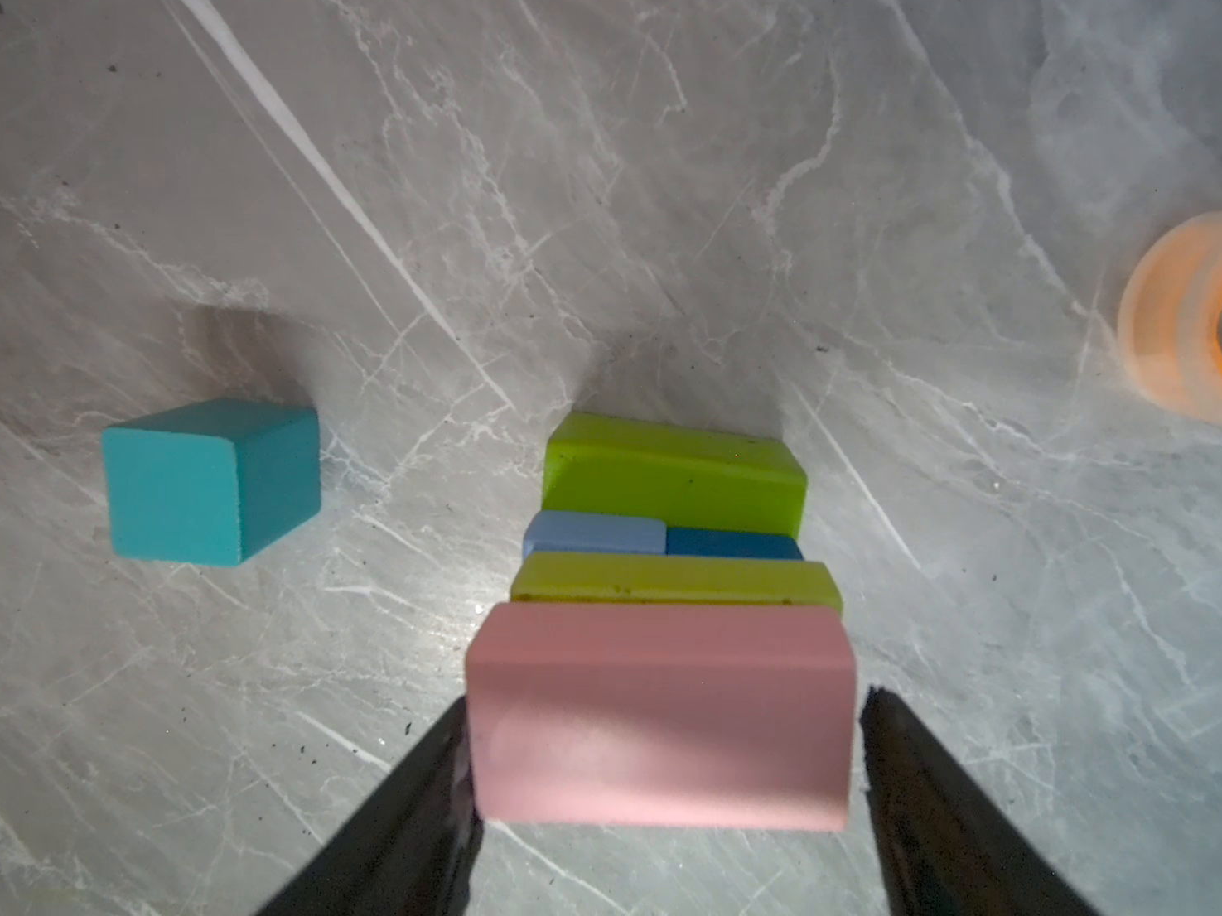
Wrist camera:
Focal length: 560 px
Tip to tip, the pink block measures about 2.3 inches.
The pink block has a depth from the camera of 3.4 inches.
